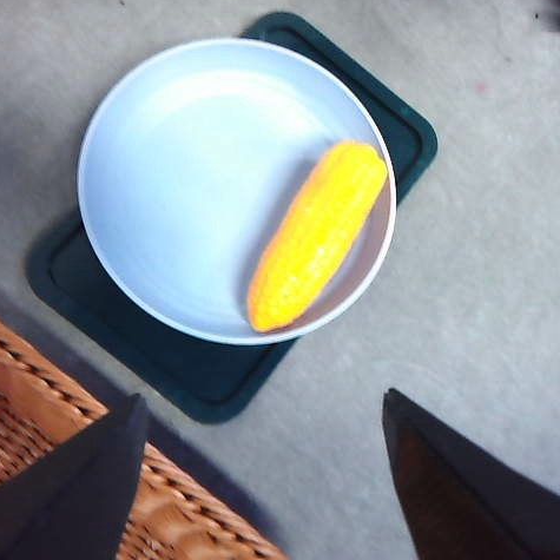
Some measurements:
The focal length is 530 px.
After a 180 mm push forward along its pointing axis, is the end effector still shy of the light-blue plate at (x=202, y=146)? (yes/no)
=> yes
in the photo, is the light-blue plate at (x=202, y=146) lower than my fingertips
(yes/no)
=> no
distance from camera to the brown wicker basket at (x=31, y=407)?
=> around 291 mm
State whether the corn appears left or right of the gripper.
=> right
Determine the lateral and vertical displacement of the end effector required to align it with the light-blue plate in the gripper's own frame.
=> left by 46 mm; up by 26 mm
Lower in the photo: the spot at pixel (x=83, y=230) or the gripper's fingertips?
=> the gripper's fingertips
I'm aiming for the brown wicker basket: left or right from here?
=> left
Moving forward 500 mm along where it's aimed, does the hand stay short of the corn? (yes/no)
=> no
